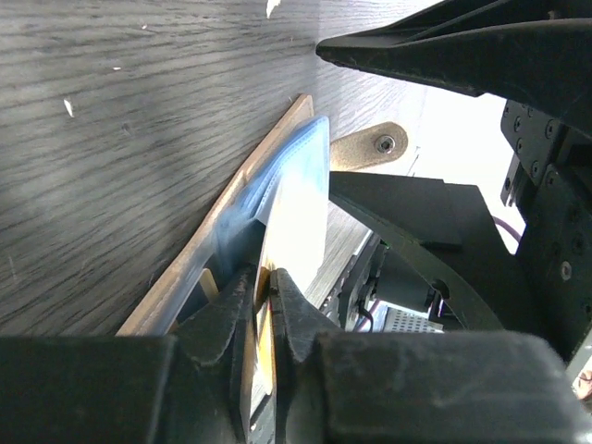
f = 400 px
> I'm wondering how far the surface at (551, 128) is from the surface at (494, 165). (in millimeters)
The distance is about 551 mm.
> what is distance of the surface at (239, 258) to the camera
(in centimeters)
13.4 cm.
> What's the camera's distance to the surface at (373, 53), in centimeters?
Close to 14.1 cm.
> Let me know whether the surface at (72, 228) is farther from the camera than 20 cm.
Nope.
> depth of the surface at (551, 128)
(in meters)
Approximately 0.138 m.
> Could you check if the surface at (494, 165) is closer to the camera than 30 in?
Yep.
